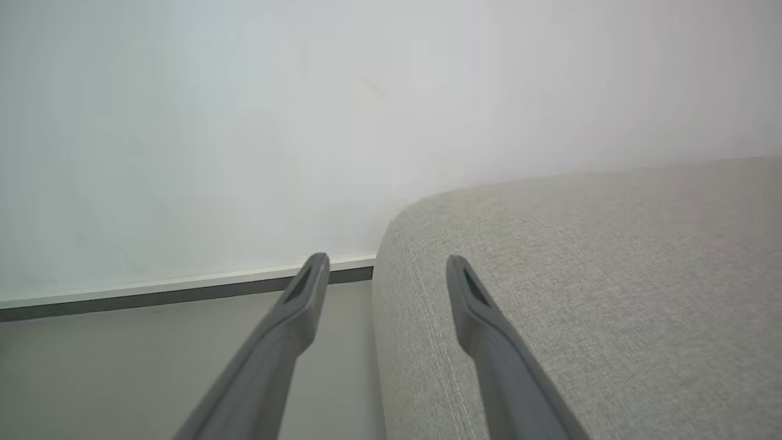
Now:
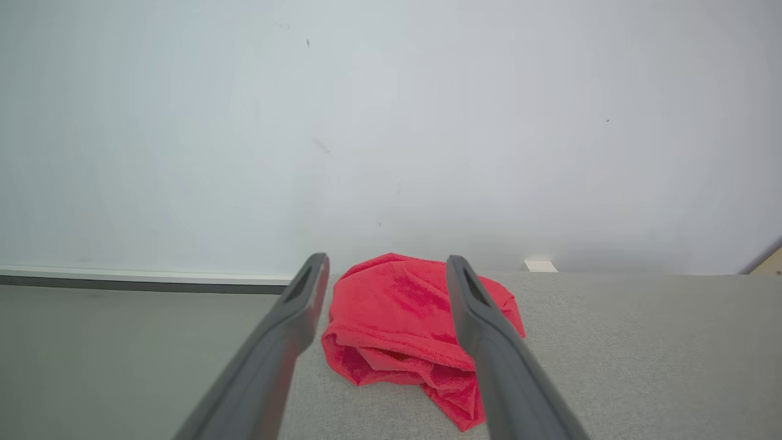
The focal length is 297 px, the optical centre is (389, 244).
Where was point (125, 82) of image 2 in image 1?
[112, 39]
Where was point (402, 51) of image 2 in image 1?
out of view
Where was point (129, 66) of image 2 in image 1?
[116, 19]
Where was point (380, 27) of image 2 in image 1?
out of view
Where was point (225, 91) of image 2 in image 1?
[220, 29]
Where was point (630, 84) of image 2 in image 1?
out of view
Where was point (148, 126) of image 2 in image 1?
[140, 88]
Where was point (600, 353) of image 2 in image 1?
[711, 181]
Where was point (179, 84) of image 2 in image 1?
[170, 29]
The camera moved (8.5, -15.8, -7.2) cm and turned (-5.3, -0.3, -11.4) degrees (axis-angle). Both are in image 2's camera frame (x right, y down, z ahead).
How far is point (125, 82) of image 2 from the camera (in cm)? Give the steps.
Match in image 1: (112, 39)
Lens distortion: too large to triangulate
Depth by eye: about 45.4 cm
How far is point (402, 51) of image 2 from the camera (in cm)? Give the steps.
Match in image 1: out of view, so can't triangulate
Depth by eye: about 43.2 cm
